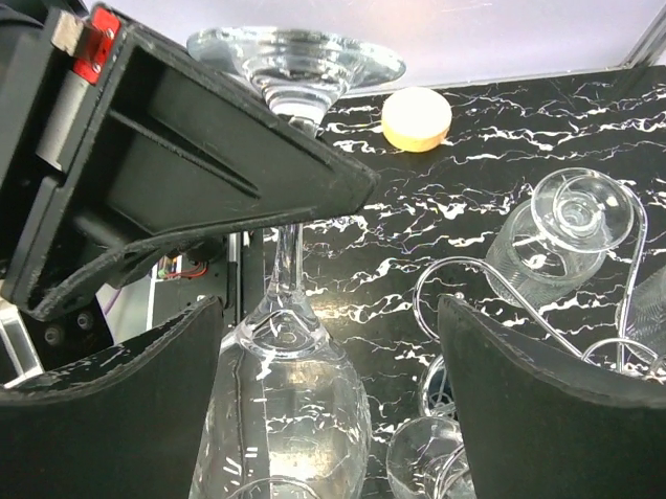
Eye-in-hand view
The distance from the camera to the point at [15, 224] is 0.132 m.
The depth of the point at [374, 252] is 0.607 m.
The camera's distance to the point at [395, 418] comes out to 0.520 m.
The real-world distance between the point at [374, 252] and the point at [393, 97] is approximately 0.258 m.
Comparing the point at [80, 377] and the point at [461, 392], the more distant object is the point at [461, 392].
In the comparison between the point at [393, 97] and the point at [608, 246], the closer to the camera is the point at [608, 246].
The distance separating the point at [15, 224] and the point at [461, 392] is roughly 0.148 m.
